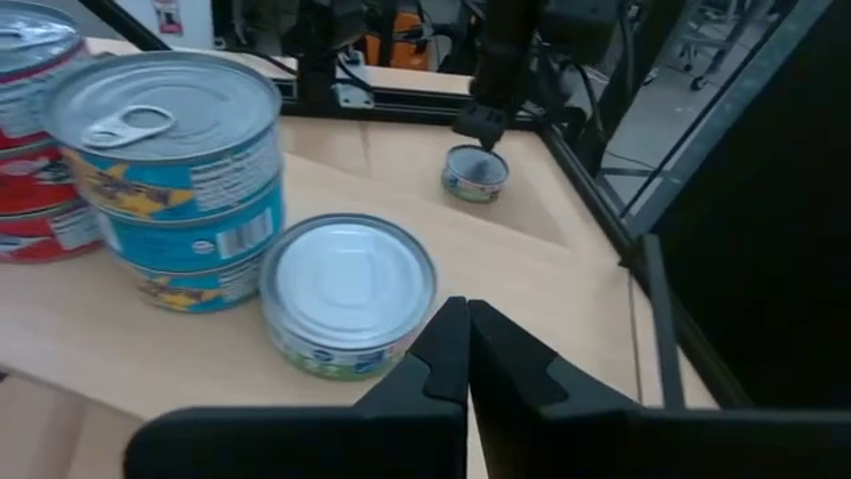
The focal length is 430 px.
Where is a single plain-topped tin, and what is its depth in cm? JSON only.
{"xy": [349, 282], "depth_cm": 20.9}
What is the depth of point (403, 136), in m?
0.634
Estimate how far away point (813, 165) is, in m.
1.056
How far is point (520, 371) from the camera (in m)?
0.068
